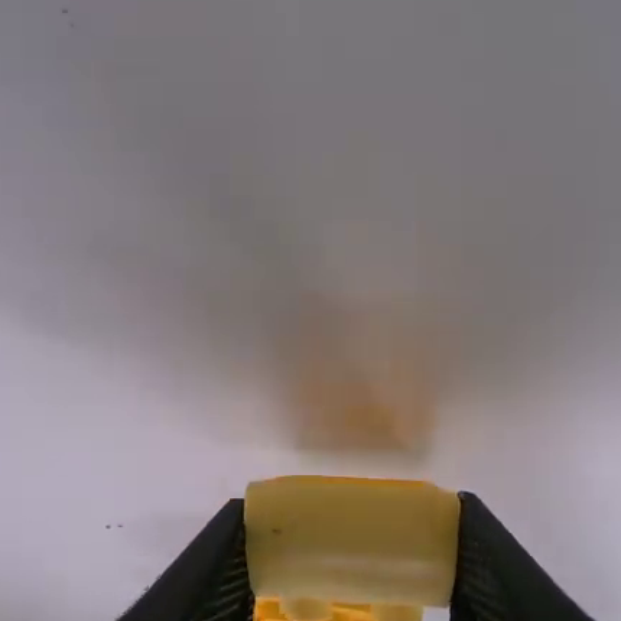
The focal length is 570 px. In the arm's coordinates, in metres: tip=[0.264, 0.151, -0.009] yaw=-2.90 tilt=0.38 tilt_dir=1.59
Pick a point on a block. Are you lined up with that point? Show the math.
Block: pixel (353, 546)
Going straight down, the gripper lands at: (351, 527)
Offset right in the picture ≈ 0.001 m
Offset up in the picture ≈ 0.012 m, after correcting for the viewing angle (in raw pixels, the point is below the landing spot)
Picture right, in the arm's axes = (cos(yaw), sin(yaw)) = (cos(-2.90), sin(-2.90)) = (-0.971, -0.239)
Picture up, in the arm's axes = (-sin(yaw), cos(yaw)) = (0.239, -0.971)
Move = offset right · picture right + offset up · picture up = 0.001 · (-0.971, -0.239) + 0.012 · (0.239, -0.971) = (0.002, -0.012) m
Goal = tip + move = (0.264, 0.151) + (0.002, -0.012) = (0.266, 0.139) m
Length of the move = √(0.002² + (-0.012)²) = 0.012 m
Lined up (within 0.02 m)? 0.012 < 0.02, so yes
